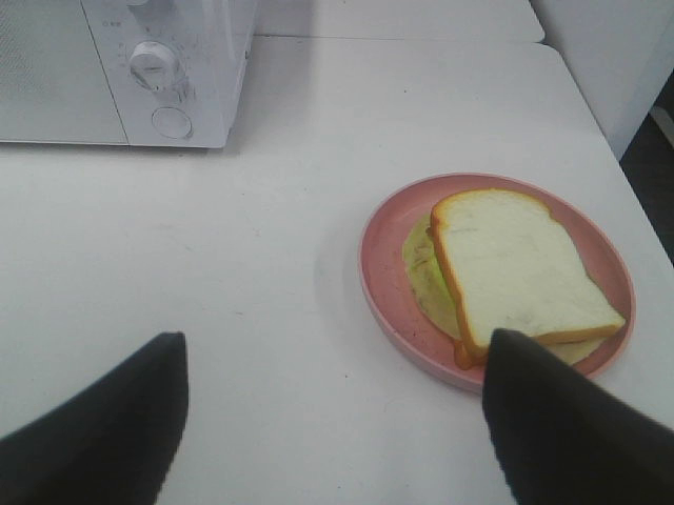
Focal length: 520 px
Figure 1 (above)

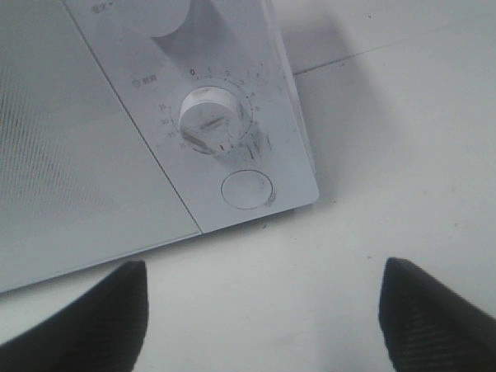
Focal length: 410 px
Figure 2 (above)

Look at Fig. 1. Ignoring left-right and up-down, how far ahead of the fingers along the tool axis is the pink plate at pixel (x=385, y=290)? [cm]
27.0 cm

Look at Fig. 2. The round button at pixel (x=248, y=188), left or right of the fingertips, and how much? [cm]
left by 0.7 cm

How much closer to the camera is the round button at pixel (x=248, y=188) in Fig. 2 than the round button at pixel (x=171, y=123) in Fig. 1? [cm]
20.7 cm

